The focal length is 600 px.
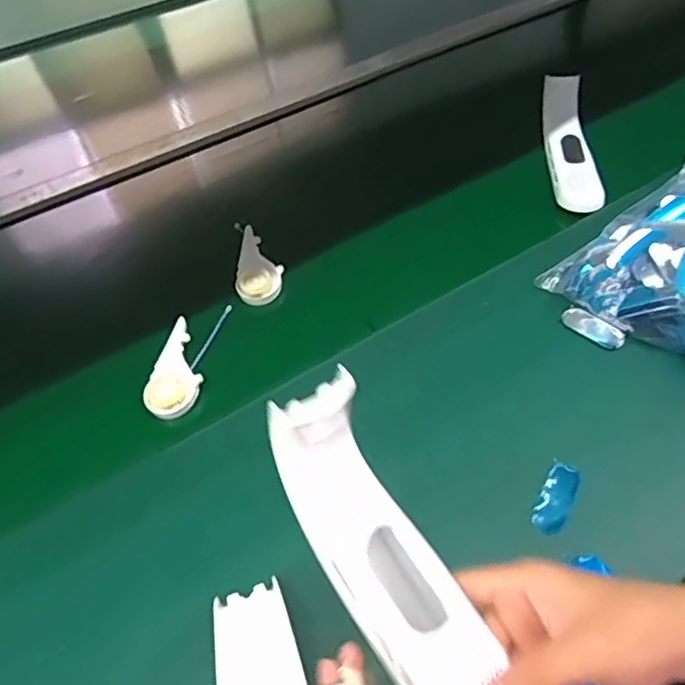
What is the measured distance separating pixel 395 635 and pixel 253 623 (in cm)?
13.7

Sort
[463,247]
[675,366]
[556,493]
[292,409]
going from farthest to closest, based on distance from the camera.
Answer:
[463,247] → [675,366] → [556,493] → [292,409]

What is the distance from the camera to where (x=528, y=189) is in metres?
0.659

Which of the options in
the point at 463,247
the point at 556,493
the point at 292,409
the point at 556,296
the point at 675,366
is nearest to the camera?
the point at 292,409

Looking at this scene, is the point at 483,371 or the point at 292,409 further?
the point at 483,371

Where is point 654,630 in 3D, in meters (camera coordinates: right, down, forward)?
(0.152, 0.140, 0.283)

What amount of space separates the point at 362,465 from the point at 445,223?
18.42 inches

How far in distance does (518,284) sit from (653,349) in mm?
138

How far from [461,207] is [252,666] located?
524 mm

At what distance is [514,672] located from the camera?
275mm

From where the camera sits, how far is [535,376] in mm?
551

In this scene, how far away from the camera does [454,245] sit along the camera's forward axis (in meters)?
0.722

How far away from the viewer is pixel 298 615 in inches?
15.13

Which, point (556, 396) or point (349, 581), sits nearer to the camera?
point (349, 581)

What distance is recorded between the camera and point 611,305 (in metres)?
0.521

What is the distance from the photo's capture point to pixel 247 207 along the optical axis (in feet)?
4.047

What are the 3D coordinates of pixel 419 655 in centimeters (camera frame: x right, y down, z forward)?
(3.7, 14.8, 28.7)

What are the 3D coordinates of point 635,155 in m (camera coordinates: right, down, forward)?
(0.429, -0.274, 0.840)

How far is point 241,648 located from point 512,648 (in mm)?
164

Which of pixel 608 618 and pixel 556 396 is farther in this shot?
pixel 556 396

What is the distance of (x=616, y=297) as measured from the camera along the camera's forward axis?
0.517 meters

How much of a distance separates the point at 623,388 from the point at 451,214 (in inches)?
11.79

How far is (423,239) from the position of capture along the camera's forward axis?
0.736 metres
